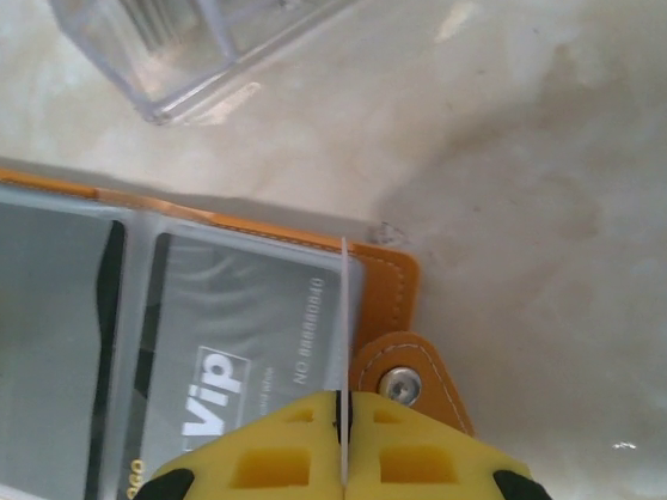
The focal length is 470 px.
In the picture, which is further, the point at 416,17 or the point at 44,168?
the point at 44,168

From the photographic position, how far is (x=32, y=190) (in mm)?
146

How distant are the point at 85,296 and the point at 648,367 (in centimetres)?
14.8

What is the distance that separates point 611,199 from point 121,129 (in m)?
0.138

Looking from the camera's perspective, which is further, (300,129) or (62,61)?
(62,61)

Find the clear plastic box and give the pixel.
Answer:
(201, 10)

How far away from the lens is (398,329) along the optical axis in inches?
4.63

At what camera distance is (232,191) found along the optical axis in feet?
0.441

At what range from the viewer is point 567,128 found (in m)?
0.107

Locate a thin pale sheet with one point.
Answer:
(343, 309)

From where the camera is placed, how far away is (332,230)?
126 mm

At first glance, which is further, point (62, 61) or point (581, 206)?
point (62, 61)

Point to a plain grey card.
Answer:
(44, 345)

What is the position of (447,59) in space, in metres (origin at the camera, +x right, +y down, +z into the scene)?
(0.028, -0.047, 0.114)

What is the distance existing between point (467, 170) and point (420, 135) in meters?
0.015

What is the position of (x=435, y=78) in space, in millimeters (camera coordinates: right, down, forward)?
(25, -43, 115)

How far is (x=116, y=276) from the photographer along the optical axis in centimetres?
13.4

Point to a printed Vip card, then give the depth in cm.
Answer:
[237,357], 12.2 cm

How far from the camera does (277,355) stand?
0.118 meters

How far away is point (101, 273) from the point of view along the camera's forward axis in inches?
5.34

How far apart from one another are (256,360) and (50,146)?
4.03 inches
